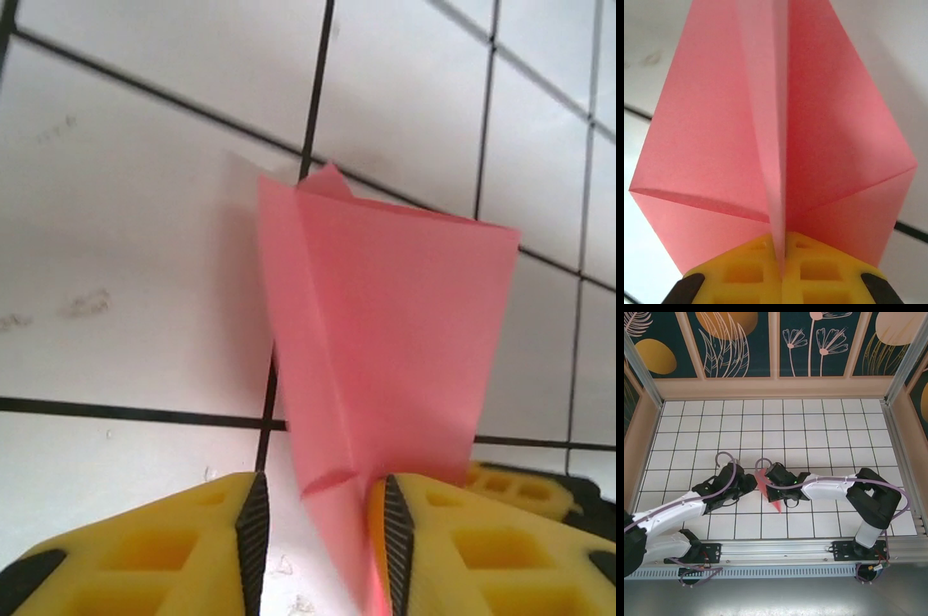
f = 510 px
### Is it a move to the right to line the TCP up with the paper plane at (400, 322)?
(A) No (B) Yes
B

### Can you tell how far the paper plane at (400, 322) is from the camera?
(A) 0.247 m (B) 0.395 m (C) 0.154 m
C

